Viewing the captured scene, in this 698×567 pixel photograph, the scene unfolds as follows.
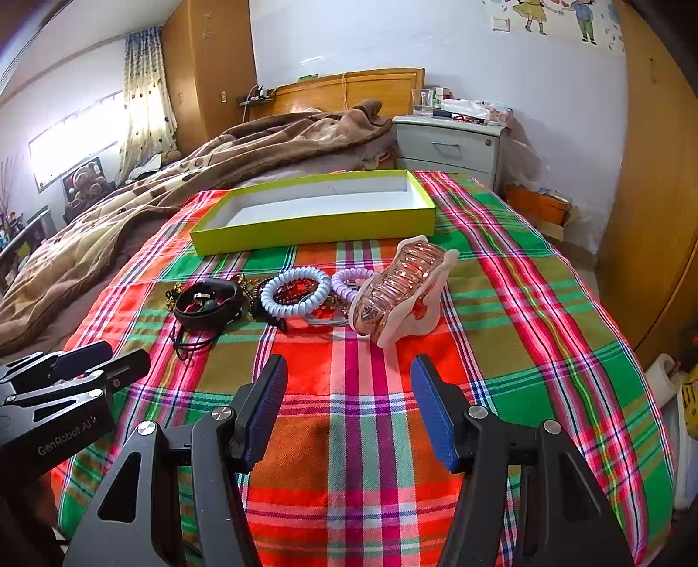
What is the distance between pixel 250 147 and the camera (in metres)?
1.008

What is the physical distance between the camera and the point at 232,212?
37.3 centimetres

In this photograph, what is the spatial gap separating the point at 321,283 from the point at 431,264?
8.0 centimetres

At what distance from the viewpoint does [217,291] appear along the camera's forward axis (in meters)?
0.218

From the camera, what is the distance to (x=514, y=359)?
15.3 cm

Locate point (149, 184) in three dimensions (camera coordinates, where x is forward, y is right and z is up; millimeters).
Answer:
(851, -845, 466)

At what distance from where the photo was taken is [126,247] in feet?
1.454

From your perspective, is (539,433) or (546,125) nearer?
(539,433)

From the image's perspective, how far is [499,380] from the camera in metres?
0.142

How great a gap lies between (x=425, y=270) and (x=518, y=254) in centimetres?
15.4

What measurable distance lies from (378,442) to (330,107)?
67.57 inches

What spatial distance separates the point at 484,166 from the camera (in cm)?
76.1

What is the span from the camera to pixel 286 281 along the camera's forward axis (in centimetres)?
21.4

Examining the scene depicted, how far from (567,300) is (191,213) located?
53.4cm

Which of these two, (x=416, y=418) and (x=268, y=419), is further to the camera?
(x=416, y=418)

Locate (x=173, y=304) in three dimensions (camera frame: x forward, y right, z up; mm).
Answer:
(216, -164, -11)

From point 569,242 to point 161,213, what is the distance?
168.8 centimetres

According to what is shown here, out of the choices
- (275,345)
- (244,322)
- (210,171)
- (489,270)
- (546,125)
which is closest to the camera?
(275,345)

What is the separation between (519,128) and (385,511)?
4.701ft

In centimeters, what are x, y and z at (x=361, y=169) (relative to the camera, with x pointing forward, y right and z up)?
(87.6, 5.0, 43.5)

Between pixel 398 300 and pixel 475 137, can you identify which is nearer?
pixel 398 300

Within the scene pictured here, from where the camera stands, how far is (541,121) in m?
0.803

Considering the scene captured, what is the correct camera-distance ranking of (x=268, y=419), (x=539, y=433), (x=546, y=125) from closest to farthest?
(x=539, y=433)
(x=268, y=419)
(x=546, y=125)
